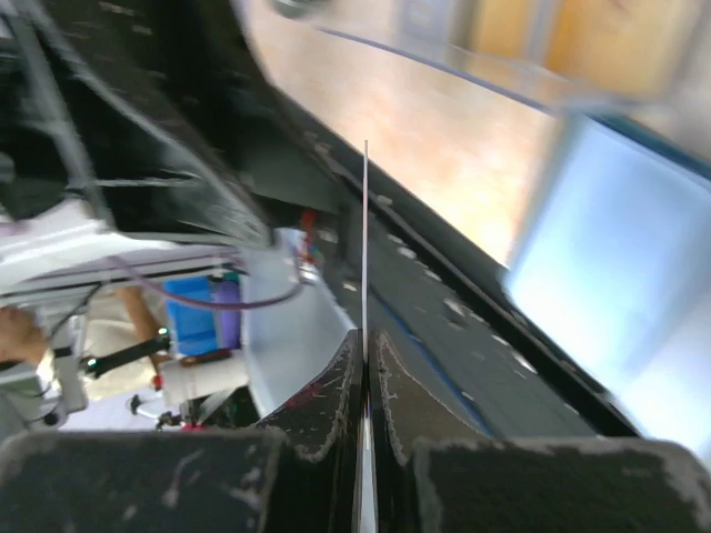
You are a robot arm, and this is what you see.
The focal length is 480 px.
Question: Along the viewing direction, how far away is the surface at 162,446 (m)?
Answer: 0.03 metres

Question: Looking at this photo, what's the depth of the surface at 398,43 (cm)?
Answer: 33 centimetres

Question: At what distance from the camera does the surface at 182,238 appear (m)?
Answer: 0.19 metres

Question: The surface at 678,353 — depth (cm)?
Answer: 17 centimetres

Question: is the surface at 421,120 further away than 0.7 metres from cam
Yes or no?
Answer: no

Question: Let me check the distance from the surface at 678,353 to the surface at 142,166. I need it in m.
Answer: 0.21 metres

